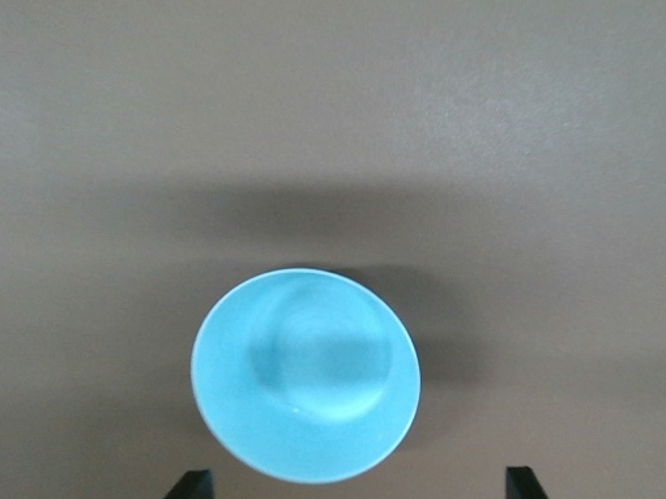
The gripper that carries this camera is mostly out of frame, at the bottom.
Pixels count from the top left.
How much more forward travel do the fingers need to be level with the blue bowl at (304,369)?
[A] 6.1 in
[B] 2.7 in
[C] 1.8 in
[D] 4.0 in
A
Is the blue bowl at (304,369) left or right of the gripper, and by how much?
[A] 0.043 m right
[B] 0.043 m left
B
